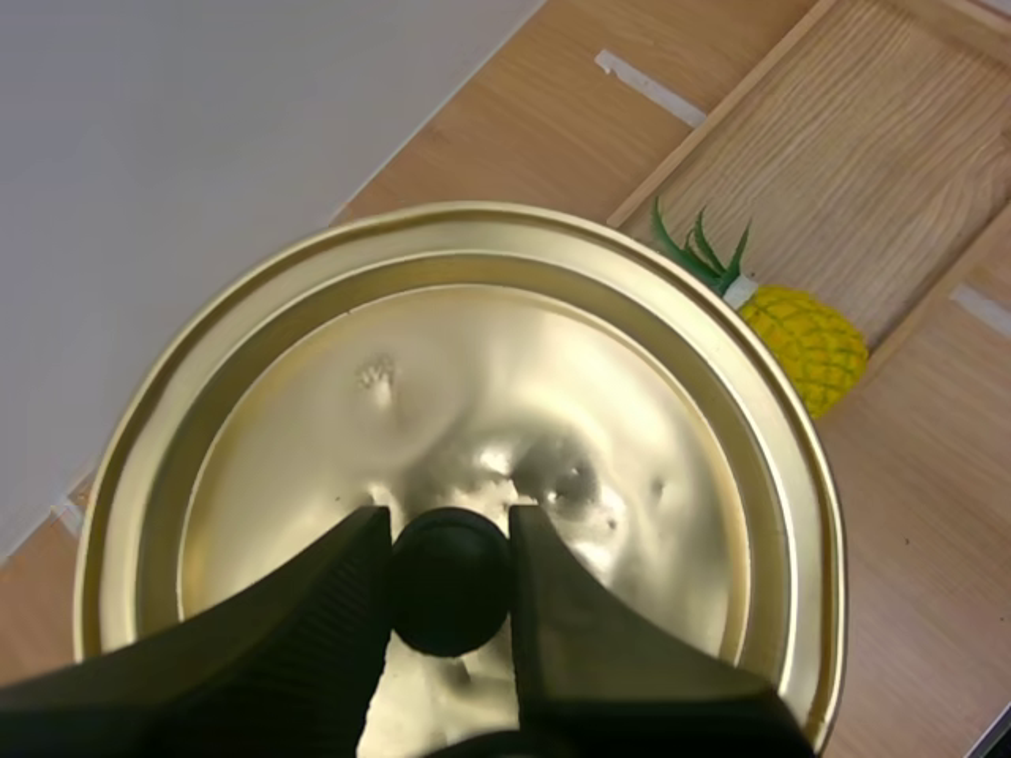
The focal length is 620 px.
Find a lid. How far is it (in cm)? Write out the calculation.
Pixel: (482, 356)
Opposite edges: (128, 410), (835, 496)
Size in the image = √((835 - 128)² + (496 - 410)²) = 712 px
Actual size ≈ 15.6 cm
Depth = focal length × actual size / size in the image = 620 × 15.6 / 712 = 13.6 cm
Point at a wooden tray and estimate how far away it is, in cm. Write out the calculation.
Pixel: (858, 149)
Opposite edges: (755, 69), (959, 267)
Size in the image = √((959 - 755)² + (267 - 69)²) = 284 px
Actual size ≈ 15.7 cm
Depth = focal length × actual size / size in the image = 620 × 15.7 / 284 = 34.3 cm
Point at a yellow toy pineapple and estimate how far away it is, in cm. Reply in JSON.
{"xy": [819, 348], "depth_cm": 27.1}
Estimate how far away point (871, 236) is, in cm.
33.5
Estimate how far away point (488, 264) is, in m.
0.145
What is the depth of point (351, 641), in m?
0.098
